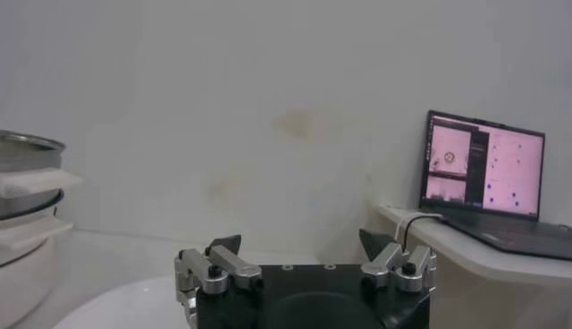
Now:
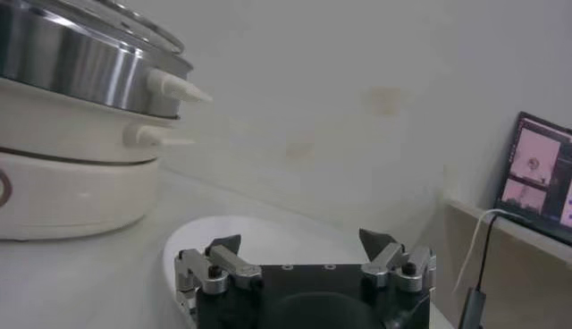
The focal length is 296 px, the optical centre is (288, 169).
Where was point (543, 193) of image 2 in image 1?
[463, 183]
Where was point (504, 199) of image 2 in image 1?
[428, 196]
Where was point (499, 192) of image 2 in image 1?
[422, 190]
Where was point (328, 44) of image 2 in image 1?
[231, 79]
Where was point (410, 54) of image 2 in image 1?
[313, 74]
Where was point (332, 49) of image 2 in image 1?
[236, 83]
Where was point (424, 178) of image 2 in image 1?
[351, 189]
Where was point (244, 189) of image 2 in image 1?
[176, 235]
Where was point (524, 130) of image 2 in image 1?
[435, 128]
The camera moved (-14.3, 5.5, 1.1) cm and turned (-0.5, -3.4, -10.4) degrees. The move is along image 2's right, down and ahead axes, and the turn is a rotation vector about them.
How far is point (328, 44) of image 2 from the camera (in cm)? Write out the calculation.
Match in image 1: (231, 79)
Lens distortion: small
With the camera's turn undone = (231, 79) rotated by (0.5, 3.4, 10.4) degrees = (266, 70)
Parallax in x = 266 - 328 = -62 px
Pixels from centre = 266 - 288 = -22 px
Depth = (focal length * move right - pixels from centre * move ahead) / parallax = (296 * (-14.3) - (-22) * 1.1) / (-62) = (-4232.8 - (-24.2)) / (-62) = -4208.6 / (-62) = 67.9 cm
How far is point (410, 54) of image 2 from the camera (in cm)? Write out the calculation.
Match in image 1: (313, 74)
Lens distortion: small
With the camera's turn undone = (313, 74) rotated by (0.5, 3.4, 10.4) degrees = (348, 78)
Parallax in x = 348 - 410 = -62 px
Pixels from centre = 348 - 288 = 60 px
Depth = (focal length * move right - pixels from centre * move ahead) / parallax = (296 * (-14.3) - 60 * 1.1) / (-62) = (-4232.8 - 66) / (-62) = -4298.8 / (-62) = 69.3 cm
